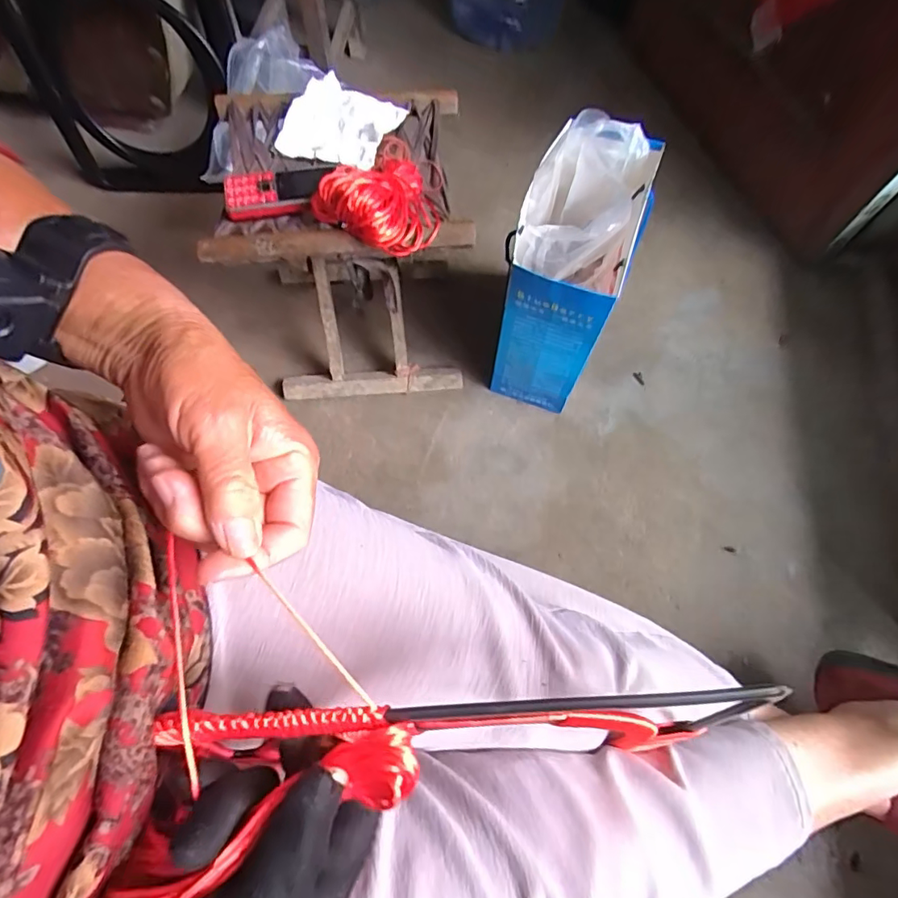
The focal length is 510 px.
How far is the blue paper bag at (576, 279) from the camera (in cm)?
69.5
